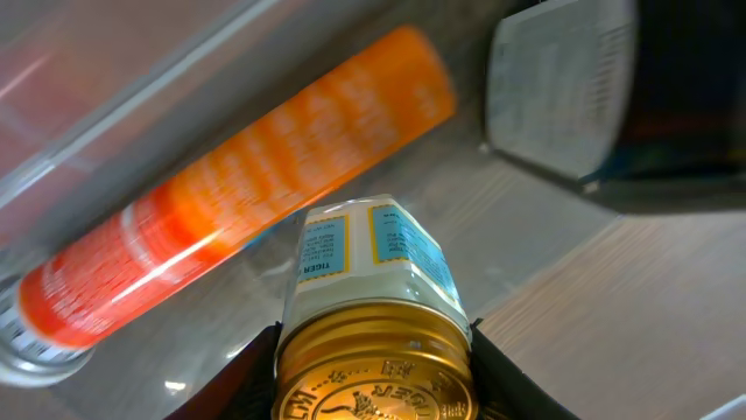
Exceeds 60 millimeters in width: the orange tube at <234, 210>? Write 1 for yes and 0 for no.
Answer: 0
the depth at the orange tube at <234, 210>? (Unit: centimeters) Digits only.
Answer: 10
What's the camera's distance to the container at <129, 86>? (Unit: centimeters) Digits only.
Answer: 11
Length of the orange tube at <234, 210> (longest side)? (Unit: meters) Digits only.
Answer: 0.13
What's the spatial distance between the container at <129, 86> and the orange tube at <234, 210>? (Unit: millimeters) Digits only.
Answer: 57
